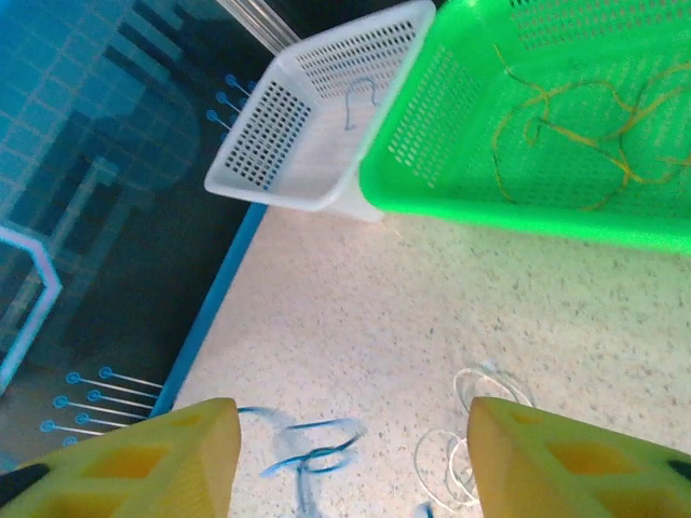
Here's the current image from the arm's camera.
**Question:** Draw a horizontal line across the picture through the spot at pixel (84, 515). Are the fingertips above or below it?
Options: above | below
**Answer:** above

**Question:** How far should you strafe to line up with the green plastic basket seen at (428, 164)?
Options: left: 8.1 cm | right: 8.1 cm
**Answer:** right: 8.1 cm

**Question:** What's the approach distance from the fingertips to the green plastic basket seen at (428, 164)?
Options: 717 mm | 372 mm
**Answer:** 372 mm

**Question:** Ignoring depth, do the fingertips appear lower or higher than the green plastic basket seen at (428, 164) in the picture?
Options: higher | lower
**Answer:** lower

